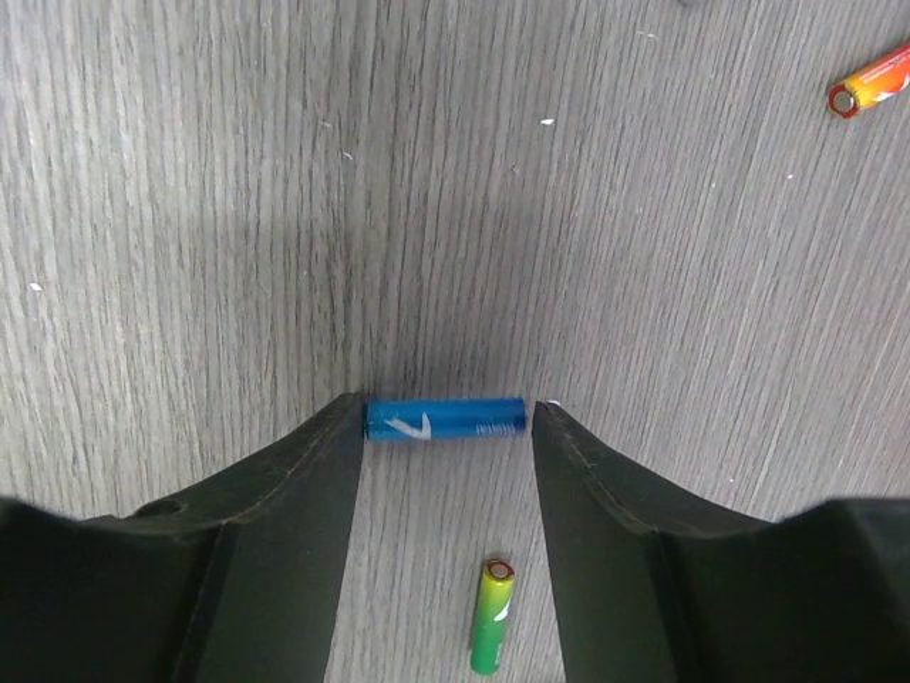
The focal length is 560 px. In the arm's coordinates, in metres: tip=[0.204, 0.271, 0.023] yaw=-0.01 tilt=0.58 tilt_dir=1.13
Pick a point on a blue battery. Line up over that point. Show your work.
Blue battery: at (393, 420)
Where the gripper would land: (446, 407)
Gap right in the image ≈ -0.014 m
Gap up in the image ≈ -0.003 m
Image right, in the arm's axes = (cos(yaw), sin(yaw)) = (cos(-0.01), sin(-0.01)) = (1.000, -0.010)
Image up, in the arm's axes = (-sin(yaw), cos(yaw)) = (0.010, 1.000)
Move = gap right × image right + gap up × image up = -0.014 × (1.000, -0.010) + (-0.003) × (0.010, 1.000) = (-0.014, -0.003) m
Target = tip + move = (0.204, 0.271) + (-0.014, -0.003) = (0.190, 0.268) m
Length of the move = √((-0.014)² + (-0.003)²) = 0.014 m
Lined up to begin with (within 0.02 m)? 0.014 < 0.02, so yes
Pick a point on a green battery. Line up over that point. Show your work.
Green battery: at (498, 579)
Where the gripper would land: (446, 407)
Gap right in the image ≈ 0.018 m
Gap up in the image ≈ -0.065 m
Image right, in the arm's axes = (cos(yaw), sin(yaw)) = (cos(-0.01), sin(-0.01)) = (1.000, -0.010)
Image up, in the arm's axes = (-sin(yaw), cos(yaw)) = (0.010, 1.000)
Move = gap right × image right + gap up × image up = 0.018 × (1.000, -0.010) + (-0.065) × (0.010, 1.000) = (0.017, -0.065) m
Target = tip + move = (0.204, 0.271) + (0.017, -0.065) = (0.221, 0.206) m
Length of the move = √(0.017² + (-0.065)²) = 0.067 m
Lined up to begin with (within 0.02 m)? 0.067 ≥ 0.02, so no
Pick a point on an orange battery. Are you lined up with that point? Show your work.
Orange battery: at (883, 78)
Where the gripper would land: (446, 407)
Gap right in the image ≈ 0.117 m
Gap up in the image ≈ 0.083 m
Image right, in the arm's axes = (cos(yaw), sin(yaw)) = (cos(-0.01), sin(-0.01)) = (1.000, -0.010)
Image up, in the arm's axes = (-sin(yaw), cos(yaw)) = (0.010, 1.000)
Move = gap right × image right + gap up × image up = 0.117 × (1.000, -0.010) + 0.083 × (0.010, 1.000) = (0.118, 0.082) m
Target = tip + move = (0.204, 0.271) + (0.118, 0.082) = (0.322, 0.353) m
Length of the move = √(0.118² + 0.082²) = 0.144 m
Lined up (within 0.02 m)? 0.144 ≥ 0.02, so no
